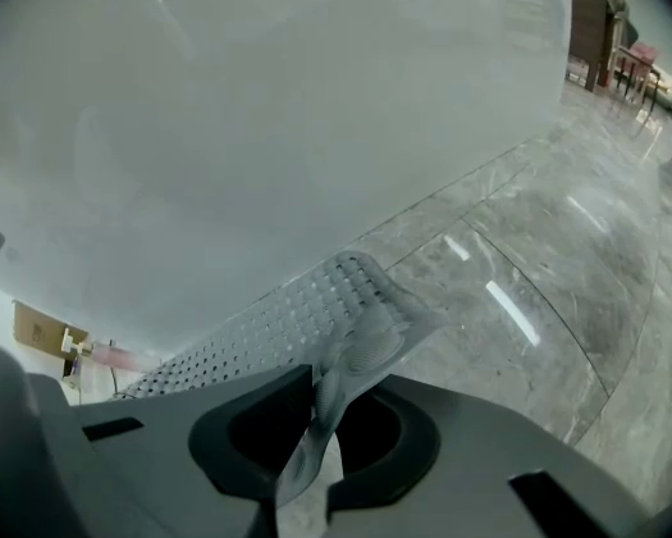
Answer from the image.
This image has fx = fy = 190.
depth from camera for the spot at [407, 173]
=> The depth of the spot at [407, 173] is 30.1 cm.
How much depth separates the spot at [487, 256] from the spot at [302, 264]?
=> Depth-wise, the spot at [302, 264] exceeds the spot at [487, 256] by 10.0 cm.
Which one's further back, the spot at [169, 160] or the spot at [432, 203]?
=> Of the spot at [169, 160] and the spot at [432, 203], the camera is farther from the spot at [432, 203].
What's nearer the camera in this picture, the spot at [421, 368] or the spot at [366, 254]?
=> Between the spot at [421, 368] and the spot at [366, 254], the one that comes first in depth is the spot at [421, 368].
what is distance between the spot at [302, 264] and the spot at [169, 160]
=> The vector from the spot at [302, 264] to the spot at [169, 160] has a length of 26.1 cm.
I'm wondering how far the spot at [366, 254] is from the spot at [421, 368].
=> As the crow flies, the spot at [421, 368] to the spot at [366, 254] is 19.6 cm.
